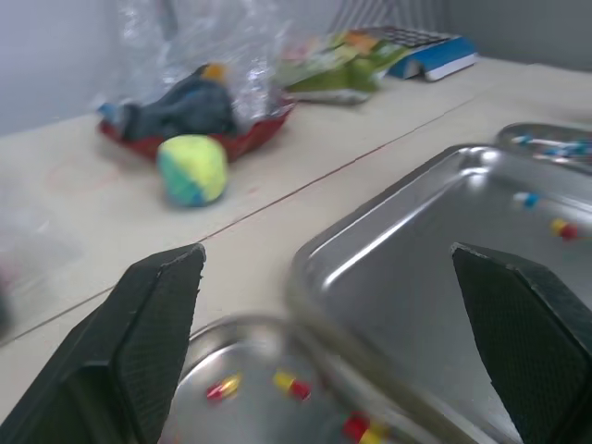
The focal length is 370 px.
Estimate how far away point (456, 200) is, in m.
0.356
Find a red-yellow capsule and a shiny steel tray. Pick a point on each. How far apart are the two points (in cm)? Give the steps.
Red-yellow capsule: at (220, 390), depth ≈ 20.6 cm
Shiny steel tray: at (368, 263), depth ≈ 28.9 cm
Difference in the image plane ≈ 11.9 cm
Depth difference = 28.9 - 20.6 = 8.3 cm
Straight-line distance = √(difference in the image plane² + depth difference²) = √(11.9² + 8.3²) = 14.5 cm
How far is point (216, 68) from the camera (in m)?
0.471
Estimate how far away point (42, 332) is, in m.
0.244
